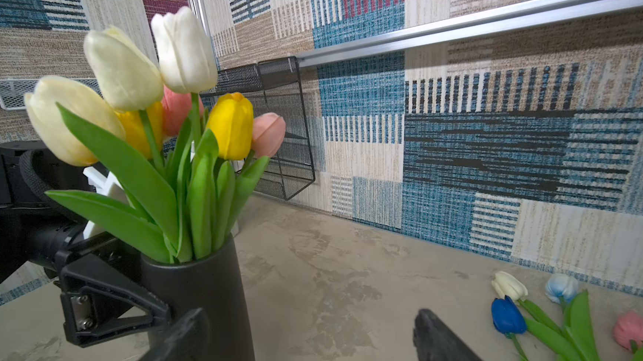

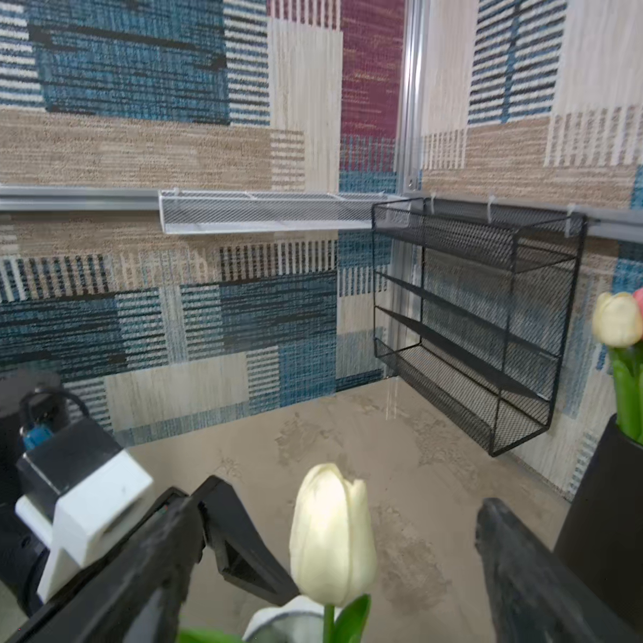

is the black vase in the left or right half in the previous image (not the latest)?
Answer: Left.
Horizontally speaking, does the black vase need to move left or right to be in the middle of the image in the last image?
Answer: Left.
